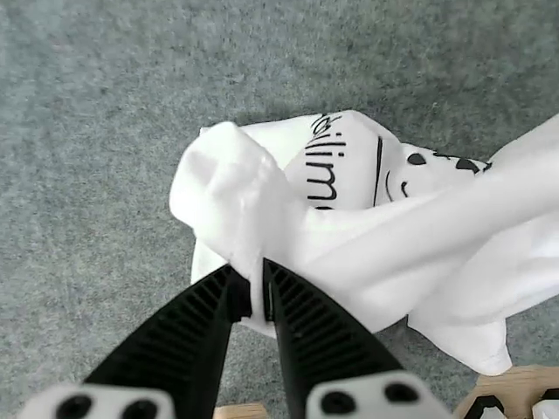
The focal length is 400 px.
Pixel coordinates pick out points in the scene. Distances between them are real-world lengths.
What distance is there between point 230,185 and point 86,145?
0.16 m

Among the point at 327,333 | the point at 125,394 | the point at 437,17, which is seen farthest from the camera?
the point at 437,17

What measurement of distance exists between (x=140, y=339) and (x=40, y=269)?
0.712 ft

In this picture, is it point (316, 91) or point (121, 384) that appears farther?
point (316, 91)

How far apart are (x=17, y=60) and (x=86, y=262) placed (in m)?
0.13

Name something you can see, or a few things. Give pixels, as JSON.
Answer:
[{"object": "white shirt", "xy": [262, 201]}]

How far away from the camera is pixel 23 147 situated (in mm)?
253

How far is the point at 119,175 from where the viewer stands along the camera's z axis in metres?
0.26

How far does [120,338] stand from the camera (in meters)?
0.28

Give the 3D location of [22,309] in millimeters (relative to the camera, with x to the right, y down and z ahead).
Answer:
(-170, 72, 275)

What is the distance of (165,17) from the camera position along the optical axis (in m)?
0.24

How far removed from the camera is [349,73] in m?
0.24

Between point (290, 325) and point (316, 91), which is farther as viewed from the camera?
point (316, 91)

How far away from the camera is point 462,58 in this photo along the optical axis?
0.796 ft

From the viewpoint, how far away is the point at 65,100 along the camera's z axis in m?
0.25

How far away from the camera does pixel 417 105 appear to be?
0.25 m

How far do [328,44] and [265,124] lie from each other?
6.1 cm

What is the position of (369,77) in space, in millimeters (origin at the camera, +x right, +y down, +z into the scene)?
(61, -79, 245)
